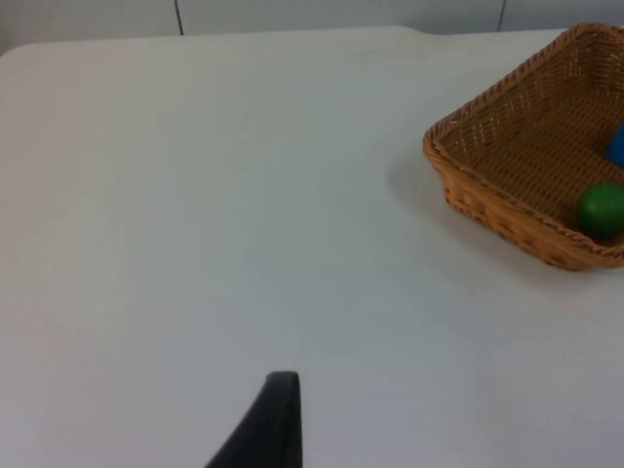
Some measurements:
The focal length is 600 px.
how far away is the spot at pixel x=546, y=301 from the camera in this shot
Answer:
Along the camera's viewing axis, the spot at pixel x=546, y=301 is 47.6 centimetres out.
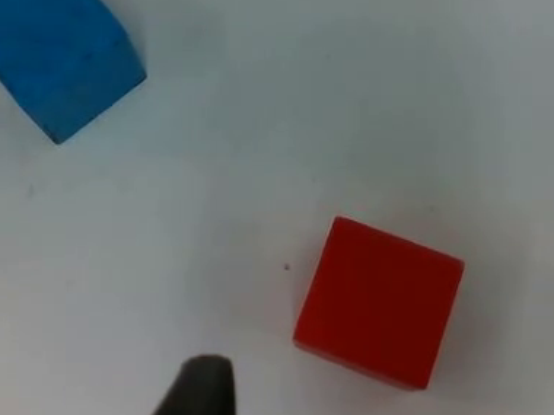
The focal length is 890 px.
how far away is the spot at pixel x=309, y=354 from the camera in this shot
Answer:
Along the camera's viewing axis, the spot at pixel x=309, y=354 is 35.8 centimetres out.
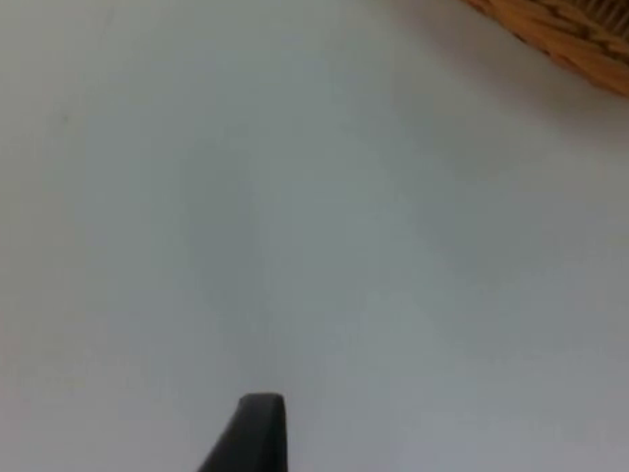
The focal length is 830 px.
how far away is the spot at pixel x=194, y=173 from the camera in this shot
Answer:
Along the camera's viewing axis, the spot at pixel x=194, y=173 is 36.1 centimetres out.
